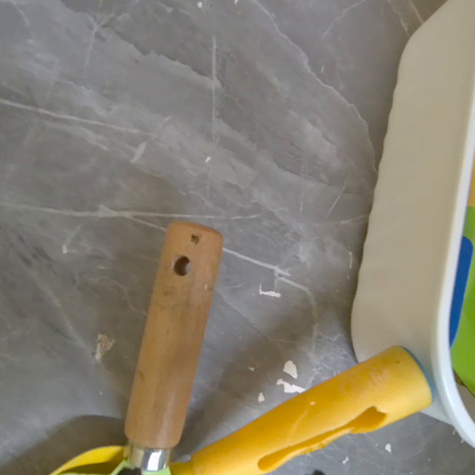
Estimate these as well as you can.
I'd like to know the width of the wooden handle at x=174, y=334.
2.2 cm
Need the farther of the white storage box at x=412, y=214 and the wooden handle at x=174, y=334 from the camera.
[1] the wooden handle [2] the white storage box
2
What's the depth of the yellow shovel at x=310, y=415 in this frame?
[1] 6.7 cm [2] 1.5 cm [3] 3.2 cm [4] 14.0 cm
4
